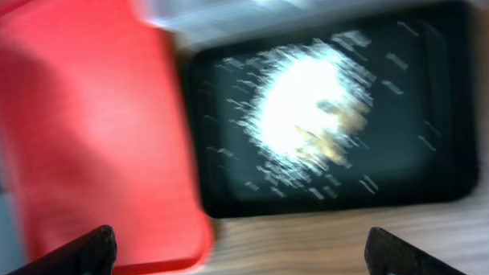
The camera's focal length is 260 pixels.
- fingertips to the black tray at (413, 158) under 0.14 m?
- no
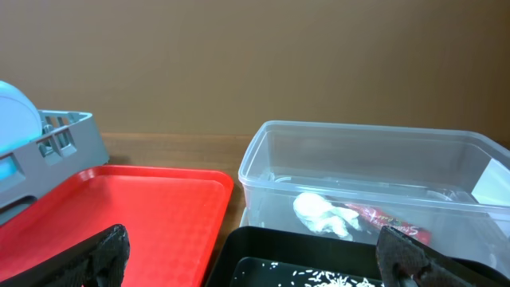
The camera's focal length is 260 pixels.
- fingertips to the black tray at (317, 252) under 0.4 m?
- yes
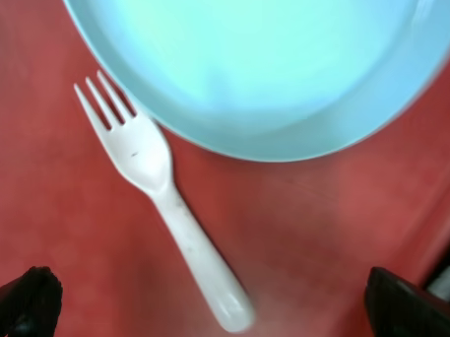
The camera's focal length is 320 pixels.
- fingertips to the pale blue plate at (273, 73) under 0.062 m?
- no
